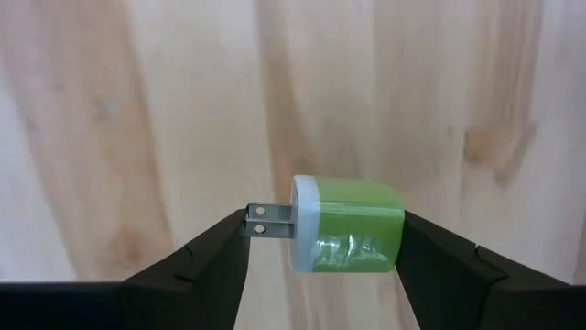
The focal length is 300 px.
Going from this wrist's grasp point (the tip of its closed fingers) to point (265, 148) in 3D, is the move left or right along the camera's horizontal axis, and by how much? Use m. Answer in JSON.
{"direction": "left", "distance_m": 0.022}

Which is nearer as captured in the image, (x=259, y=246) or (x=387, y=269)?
(x=387, y=269)

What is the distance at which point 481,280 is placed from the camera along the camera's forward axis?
6.0 centimetres

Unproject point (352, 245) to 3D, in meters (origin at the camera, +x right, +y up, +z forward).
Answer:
(0.017, -0.023, 0.088)

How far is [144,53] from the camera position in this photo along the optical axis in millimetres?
103

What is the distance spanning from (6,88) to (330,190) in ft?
0.371

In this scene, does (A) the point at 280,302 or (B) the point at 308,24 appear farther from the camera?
(A) the point at 280,302

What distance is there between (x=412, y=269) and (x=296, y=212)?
0.127 ft

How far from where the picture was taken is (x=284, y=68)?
11.2cm

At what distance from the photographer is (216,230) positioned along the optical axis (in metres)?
0.085

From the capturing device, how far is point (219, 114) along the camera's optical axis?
0.368 ft

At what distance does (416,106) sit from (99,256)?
143 millimetres

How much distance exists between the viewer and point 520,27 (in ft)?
0.406

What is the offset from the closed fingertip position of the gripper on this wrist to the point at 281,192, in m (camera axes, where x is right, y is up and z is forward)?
(-0.016, 0.009, 0.014)

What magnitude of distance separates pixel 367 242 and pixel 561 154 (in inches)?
4.94

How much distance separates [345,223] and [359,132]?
4.9 centimetres

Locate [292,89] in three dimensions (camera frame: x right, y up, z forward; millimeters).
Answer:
(-1, 30, 115)

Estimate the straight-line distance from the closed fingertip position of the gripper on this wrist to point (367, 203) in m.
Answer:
0.026

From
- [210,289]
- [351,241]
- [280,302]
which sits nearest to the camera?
[210,289]

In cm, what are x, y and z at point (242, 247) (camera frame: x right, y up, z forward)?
(-1.6, -2.4, 8.8)

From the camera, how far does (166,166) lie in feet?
0.373

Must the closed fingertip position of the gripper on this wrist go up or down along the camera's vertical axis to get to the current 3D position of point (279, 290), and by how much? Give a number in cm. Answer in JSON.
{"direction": "down", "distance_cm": 3.7}

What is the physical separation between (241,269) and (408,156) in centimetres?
8.6

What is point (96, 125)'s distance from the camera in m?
0.106

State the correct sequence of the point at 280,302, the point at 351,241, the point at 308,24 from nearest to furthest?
the point at 351,241, the point at 308,24, the point at 280,302

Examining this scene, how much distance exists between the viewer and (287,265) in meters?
0.133

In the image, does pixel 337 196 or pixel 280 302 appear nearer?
pixel 337 196
